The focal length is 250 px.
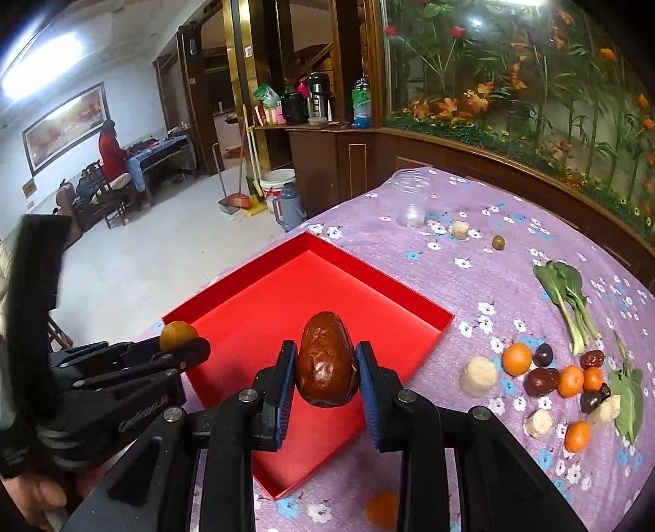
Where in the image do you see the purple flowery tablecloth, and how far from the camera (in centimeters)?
(512, 287), 29.1 centimeters

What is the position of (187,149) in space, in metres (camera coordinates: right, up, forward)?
(-2.027, 1.975, 2.939)

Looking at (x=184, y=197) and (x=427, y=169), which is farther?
(x=184, y=197)

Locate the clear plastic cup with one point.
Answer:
[412, 199]

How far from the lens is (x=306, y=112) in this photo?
1.434 m

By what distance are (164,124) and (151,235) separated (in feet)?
9.918

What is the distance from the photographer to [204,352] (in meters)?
0.171

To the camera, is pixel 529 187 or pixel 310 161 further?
pixel 310 161

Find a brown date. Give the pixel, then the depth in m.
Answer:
(326, 359), 0.099 m

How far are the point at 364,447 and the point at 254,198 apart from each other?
7.461ft

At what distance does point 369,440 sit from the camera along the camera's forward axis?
0.183m

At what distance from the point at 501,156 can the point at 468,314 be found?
1.145 metres

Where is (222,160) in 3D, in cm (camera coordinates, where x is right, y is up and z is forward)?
(-157.3, 189.3, 335.2)

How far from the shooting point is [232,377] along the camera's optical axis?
0.765 feet

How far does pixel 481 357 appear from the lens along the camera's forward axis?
19.7 cm

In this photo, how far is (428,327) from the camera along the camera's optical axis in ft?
0.859

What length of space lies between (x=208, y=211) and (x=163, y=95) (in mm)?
3241

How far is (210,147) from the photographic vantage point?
117.39 inches

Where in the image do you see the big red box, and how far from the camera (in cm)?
(369, 303), 29.5 cm

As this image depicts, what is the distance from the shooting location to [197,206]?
242.9 centimetres

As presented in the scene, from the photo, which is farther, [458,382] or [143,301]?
[143,301]
